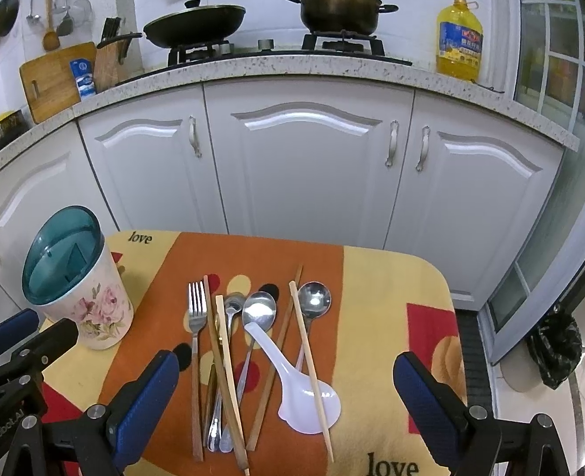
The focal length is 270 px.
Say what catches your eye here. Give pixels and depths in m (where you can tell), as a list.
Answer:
- black bag (554,349)
- floral utensil holder (84,294): 0.207 m
- fork (195,318): 0.298 m
- white ceramic spoon (305,396): 0.224 m

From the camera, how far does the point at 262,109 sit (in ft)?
1.793

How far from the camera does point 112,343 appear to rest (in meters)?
0.262

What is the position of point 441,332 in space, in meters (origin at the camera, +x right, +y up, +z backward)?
(0.182, -0.107, -0.279)

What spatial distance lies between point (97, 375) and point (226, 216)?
568 mm

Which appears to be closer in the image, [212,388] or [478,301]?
[212,388]

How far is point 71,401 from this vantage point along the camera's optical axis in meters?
0.197

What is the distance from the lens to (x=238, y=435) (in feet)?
0.628

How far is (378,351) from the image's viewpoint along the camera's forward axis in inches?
10.46

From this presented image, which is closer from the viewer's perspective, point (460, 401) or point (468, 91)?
point (460, 401)

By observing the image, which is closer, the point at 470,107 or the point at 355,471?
the point at 355,471

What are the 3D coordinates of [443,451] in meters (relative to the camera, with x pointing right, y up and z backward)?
(0.049, -0.063, -0.055)

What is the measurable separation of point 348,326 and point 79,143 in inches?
34.91

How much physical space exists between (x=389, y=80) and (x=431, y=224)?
1.249 feet

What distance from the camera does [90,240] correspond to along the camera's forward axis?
0.263 meters

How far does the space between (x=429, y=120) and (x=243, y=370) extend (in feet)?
1.865

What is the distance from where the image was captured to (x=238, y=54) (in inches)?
20.04

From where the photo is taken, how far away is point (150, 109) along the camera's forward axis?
56.1 cm
